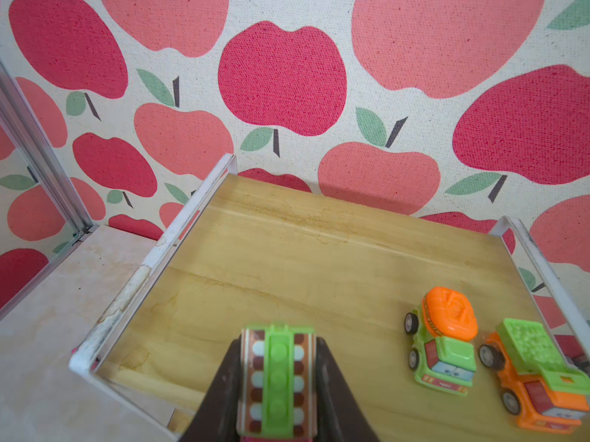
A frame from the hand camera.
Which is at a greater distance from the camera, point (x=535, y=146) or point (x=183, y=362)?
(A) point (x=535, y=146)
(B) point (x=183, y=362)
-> A
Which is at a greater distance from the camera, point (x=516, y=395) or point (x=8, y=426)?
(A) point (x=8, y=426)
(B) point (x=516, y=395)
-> A
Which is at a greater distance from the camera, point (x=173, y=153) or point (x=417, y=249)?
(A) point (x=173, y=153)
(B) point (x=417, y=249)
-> A
